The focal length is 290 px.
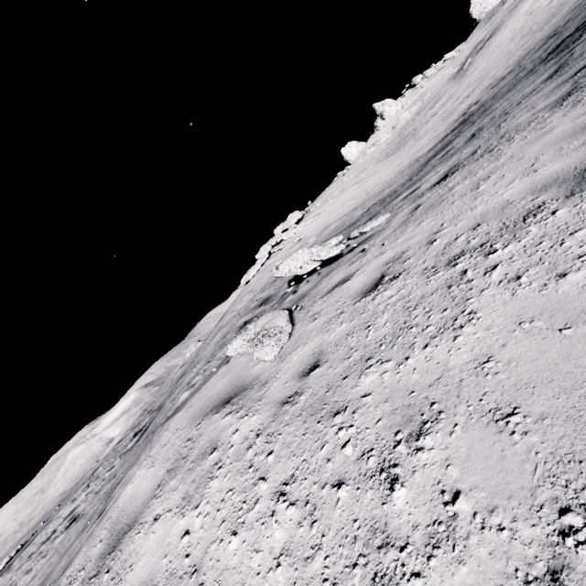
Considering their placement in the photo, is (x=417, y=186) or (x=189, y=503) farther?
(x=417, y=186)

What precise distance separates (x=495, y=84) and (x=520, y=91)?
8.25 metres

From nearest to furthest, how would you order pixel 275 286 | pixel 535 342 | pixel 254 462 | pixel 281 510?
pixel 535 342, pixel 281 510, pixel 254 462, pixel 275 286

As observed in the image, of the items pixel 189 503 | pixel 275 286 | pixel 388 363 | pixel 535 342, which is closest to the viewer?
pixel 535 342

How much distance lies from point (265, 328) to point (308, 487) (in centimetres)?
261

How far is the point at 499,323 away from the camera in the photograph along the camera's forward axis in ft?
6.01

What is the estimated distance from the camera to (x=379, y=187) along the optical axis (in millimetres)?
16266

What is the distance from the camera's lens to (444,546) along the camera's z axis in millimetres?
1161

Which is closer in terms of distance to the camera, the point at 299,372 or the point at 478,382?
the point at 478,382

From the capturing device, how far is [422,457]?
4.80 feet

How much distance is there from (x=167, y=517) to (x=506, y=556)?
279cm

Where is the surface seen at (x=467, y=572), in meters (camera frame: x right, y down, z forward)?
(0.63, 1.01, 1.06)

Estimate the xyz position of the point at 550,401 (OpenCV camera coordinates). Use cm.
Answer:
(113, 47, 128)

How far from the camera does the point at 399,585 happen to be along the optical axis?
1.17 m

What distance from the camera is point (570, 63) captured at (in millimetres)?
7250

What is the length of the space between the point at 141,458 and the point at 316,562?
503 centimetres

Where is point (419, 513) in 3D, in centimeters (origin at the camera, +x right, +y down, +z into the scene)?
(56, 98, 130)

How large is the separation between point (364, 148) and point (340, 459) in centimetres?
3995

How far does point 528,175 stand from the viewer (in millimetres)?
3350

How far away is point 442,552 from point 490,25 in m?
45.5

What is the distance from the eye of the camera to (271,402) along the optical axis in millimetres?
2908

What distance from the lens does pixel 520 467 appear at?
1167 mm

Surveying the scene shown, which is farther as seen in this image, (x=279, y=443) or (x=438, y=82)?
(x=438, y=82)
